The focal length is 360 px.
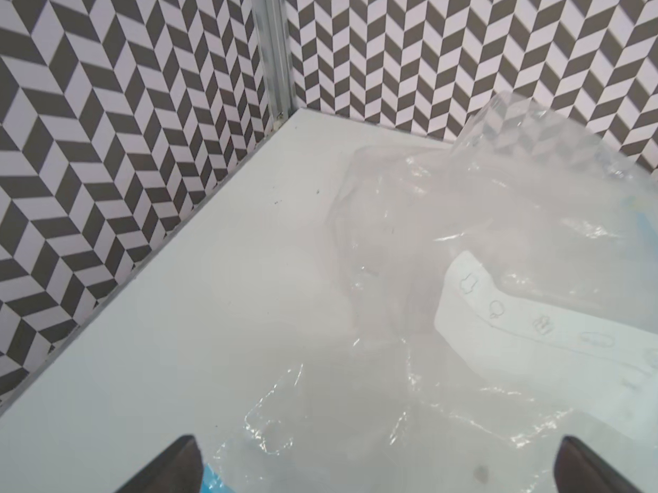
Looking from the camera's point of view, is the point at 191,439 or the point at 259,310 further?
the point at 259,310

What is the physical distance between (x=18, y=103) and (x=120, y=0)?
0.406ft

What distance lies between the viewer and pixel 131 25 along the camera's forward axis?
1.106 feet

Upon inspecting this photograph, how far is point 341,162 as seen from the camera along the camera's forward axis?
464mm

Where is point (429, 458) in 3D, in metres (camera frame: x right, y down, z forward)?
(0.067, 0.131, 0.233)

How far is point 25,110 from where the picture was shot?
0.915 feet

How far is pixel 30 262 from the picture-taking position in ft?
1.011

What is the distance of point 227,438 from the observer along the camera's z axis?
0.815 ft

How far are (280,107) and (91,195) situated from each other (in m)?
0.323

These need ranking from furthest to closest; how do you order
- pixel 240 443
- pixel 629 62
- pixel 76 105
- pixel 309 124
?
pixel 309 124 → pixel 629 62 → pixel 76 105 → pixel 240 443

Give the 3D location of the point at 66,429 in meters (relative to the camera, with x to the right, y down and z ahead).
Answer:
(-0.178, 0.117, 0.256)

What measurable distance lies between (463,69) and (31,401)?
53.4cm

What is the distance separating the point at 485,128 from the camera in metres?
0.464

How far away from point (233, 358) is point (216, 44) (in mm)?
357

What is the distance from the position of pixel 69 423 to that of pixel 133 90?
0.896 feet

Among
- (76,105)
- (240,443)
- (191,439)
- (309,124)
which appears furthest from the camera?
(309,124)

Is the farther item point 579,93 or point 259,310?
point 579,93

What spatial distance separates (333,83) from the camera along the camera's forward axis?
53.5cm

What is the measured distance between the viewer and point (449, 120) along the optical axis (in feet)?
1.640

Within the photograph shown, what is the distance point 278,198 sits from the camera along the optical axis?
0.410m

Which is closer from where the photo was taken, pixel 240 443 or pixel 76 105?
pixel 240 443

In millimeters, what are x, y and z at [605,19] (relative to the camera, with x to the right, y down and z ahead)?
(298, -230, 362)

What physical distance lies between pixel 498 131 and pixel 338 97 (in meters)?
0.238
